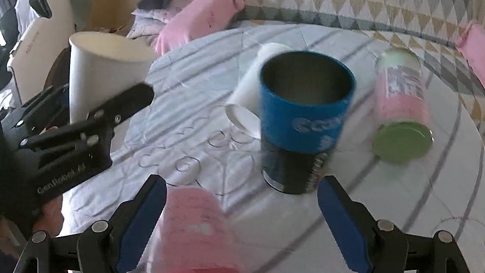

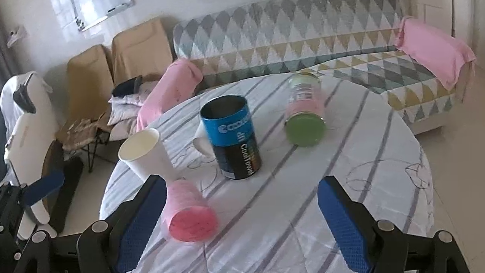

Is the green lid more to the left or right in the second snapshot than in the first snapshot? Left.
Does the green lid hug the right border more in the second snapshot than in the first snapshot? No.
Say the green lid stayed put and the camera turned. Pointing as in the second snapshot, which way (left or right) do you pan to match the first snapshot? Left.
